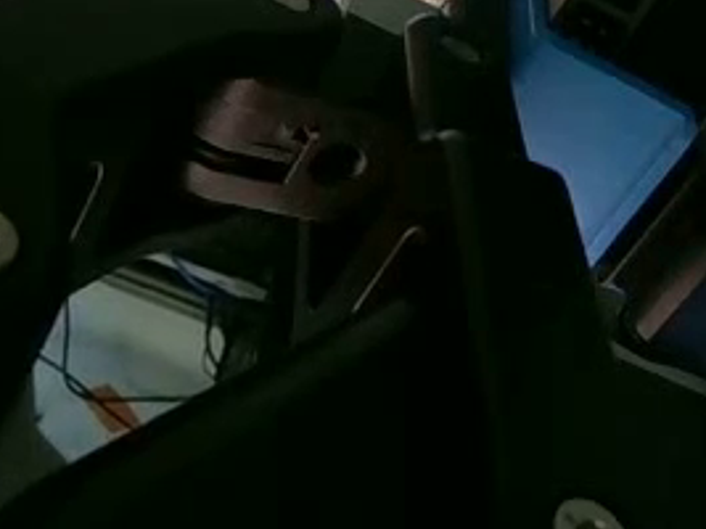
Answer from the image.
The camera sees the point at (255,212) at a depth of 11.1 centimeters.
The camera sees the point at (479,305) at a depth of 8.1 centimeters.
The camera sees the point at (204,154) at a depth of 10.7 centimeters.
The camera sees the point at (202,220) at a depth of 10.8 centimeters.
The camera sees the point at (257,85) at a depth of 10.4 centimeters.
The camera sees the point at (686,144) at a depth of 12.8 centimeters.
